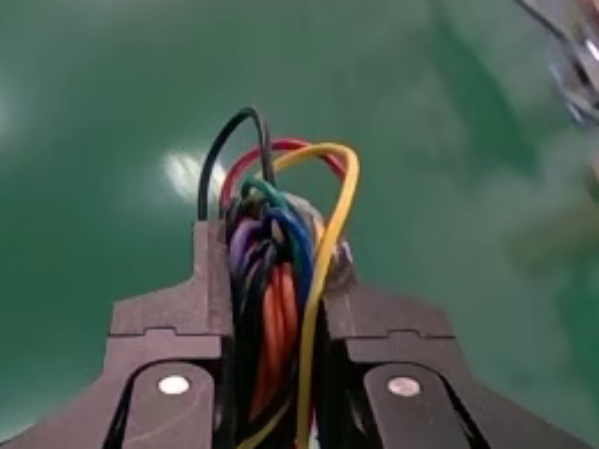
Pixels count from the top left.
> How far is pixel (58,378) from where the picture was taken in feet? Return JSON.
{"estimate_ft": 6.5}
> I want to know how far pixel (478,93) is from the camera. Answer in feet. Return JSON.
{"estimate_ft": 15.6}
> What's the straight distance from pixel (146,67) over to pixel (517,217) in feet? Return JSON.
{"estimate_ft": 7.0}
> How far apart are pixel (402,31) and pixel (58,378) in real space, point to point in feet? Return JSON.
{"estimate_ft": 9.3}
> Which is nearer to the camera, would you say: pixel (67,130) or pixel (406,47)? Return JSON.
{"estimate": "pixel (67,130)"}
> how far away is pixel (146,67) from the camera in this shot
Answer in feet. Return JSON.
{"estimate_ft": 9.0}
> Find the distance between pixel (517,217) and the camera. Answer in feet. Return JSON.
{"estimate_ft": 14.3}
